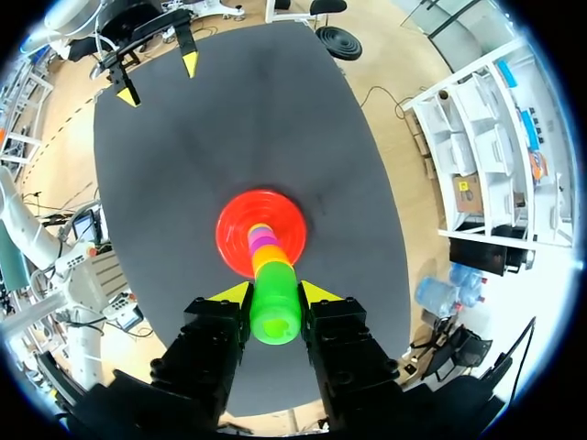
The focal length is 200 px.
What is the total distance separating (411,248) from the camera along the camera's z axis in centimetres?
121.0

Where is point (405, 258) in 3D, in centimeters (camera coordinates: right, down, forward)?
(31.0, 11.1, 40.9)

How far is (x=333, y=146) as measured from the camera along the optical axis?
1.251ft

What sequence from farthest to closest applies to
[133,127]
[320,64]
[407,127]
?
[407,127] > [320,64] > [133,127]

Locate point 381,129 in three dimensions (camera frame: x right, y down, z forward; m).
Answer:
(0.695, -0.598, 1.152)

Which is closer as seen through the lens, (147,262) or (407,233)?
(147,262)

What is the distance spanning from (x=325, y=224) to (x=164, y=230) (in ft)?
1.091

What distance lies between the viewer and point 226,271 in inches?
14.39

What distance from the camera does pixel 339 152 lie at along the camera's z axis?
383 mm

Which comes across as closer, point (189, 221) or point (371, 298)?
point (189, 221)

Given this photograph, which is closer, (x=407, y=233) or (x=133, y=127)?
(x=133, y=127)

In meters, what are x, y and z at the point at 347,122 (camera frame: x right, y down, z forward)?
(0.144, -0.205, 0.382)

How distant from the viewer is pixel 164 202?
13.70 inches

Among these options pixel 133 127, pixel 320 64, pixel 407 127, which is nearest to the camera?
pixel 133 127

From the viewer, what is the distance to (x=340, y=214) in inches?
15.26

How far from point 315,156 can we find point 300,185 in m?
0.070

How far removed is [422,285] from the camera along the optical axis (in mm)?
1217

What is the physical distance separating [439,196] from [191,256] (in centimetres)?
174.4

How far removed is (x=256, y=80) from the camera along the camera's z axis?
1.175 ft

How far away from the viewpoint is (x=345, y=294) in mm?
395

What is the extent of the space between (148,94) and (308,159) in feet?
1.428

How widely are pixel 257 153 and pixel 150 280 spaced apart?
14.49 inches

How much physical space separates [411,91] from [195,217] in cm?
189.4
